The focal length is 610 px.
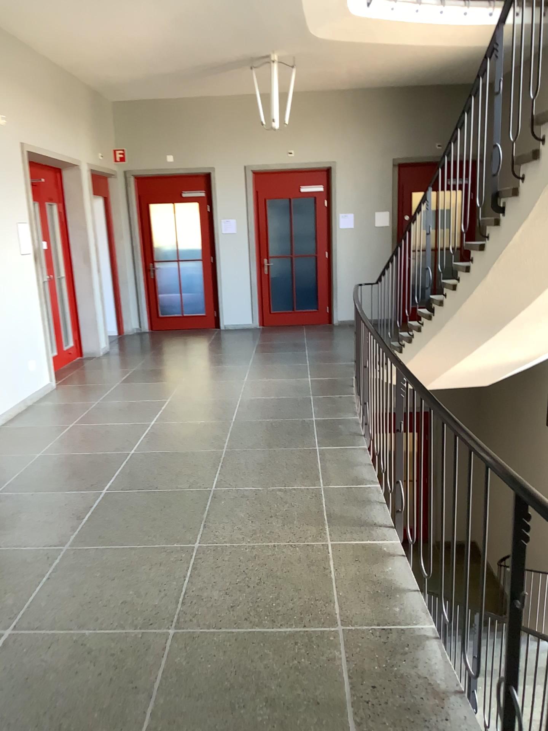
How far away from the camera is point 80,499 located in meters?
3.70

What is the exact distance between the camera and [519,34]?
315 centimetres

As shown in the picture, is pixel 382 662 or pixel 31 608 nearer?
pixel 382 662

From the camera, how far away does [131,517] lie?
137 inches

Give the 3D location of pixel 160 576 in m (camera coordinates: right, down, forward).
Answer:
(-0.53, 1.04, 2.87)

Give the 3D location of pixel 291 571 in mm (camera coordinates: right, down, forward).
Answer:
(88, 1020, 2896)

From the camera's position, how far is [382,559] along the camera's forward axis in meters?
2.97

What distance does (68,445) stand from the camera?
15.1 ft

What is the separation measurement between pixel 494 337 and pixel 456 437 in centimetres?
289

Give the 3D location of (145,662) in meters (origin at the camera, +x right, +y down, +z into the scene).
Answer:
(-0.48, 1.16, 2.31)

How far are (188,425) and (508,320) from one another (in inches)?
103

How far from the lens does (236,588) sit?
2.77 metres

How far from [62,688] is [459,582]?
147 centimetres

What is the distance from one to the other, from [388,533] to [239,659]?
119cm

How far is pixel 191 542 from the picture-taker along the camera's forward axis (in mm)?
3174

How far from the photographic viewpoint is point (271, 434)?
473cm

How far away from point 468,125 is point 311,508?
2.75 m

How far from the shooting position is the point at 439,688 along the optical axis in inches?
83.6

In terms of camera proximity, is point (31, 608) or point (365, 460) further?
point (365, 460)

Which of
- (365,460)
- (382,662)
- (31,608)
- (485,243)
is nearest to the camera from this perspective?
(382,662)

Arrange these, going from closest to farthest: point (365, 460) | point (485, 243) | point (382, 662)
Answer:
1. point (382, 662)
2. point (485, 243)
3. point (365, 460)

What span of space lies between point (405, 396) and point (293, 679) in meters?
1.37
